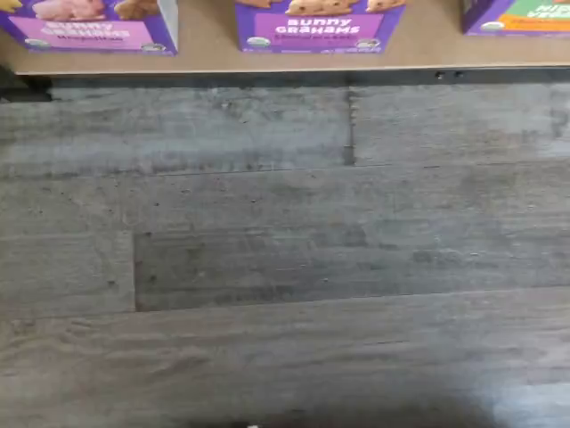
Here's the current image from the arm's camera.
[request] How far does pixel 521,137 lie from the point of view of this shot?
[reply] around 59.7 cm
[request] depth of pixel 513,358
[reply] around 57.1 cm
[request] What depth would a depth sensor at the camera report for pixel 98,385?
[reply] around 55.2 cm
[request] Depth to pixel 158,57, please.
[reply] around 51.2 cm
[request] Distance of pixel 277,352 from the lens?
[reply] around 56.1 cm
